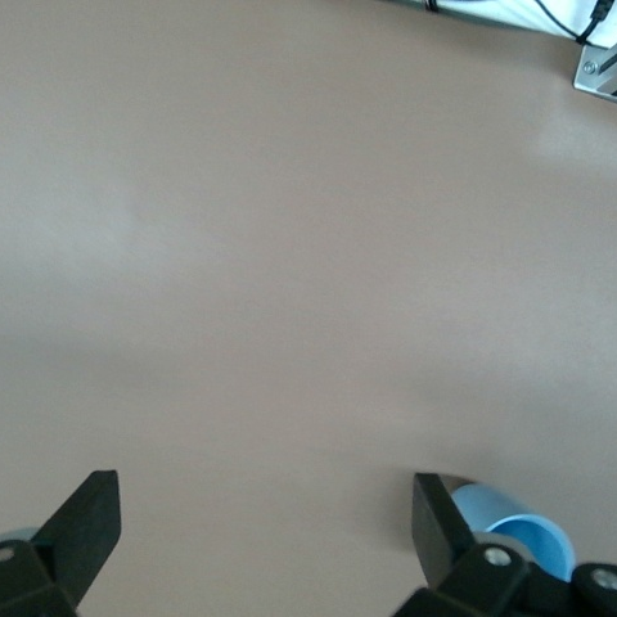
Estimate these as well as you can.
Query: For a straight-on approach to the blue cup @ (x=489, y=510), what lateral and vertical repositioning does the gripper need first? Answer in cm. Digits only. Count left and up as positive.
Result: [-16.2, -11.3]
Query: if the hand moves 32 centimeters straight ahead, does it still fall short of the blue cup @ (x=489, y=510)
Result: No
